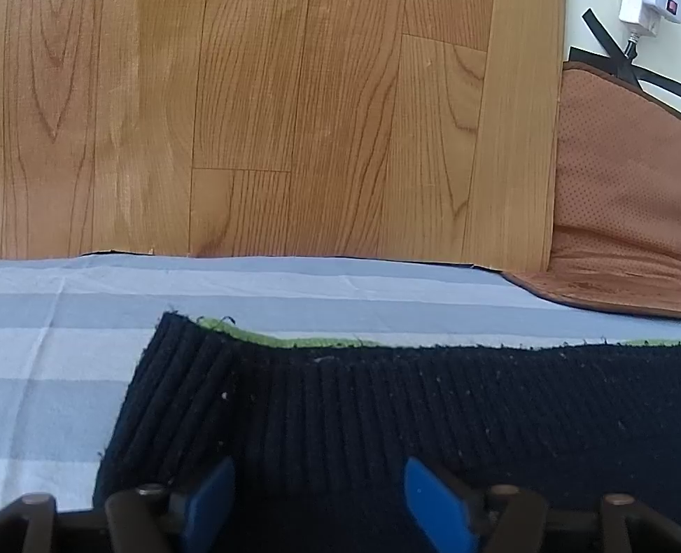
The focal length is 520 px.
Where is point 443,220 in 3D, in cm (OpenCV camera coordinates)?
(10.6, -5.9, 53.0)

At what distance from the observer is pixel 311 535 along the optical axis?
0.133 meters

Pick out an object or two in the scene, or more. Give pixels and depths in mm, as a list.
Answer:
- small black ribbed knit garment (488, 414): 175 mm
- brown mat (634, 214): 584 mm
- wood-pattern sheet (187, 58): 421 mm

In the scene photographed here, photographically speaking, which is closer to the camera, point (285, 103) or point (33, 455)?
point (33, 455)

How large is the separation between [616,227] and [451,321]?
34.1 cm

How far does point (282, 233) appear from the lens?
49.4 centimetres

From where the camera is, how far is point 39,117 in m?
0.399

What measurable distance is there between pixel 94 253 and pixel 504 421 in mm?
400

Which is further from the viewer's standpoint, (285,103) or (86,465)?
(285,103)

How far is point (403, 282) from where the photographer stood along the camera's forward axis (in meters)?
0.459

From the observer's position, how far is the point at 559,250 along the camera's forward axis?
0.562 m

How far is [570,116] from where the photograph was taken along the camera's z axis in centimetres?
52.5

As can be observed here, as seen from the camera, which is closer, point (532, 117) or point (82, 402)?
point (82, 402)

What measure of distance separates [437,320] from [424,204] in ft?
0.567

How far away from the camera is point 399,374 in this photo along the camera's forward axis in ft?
0.621

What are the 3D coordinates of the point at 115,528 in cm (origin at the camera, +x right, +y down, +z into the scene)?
(-3.8, 4.1, 7.4)

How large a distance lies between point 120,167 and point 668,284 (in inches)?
25.75

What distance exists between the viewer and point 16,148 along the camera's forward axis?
0.400 m
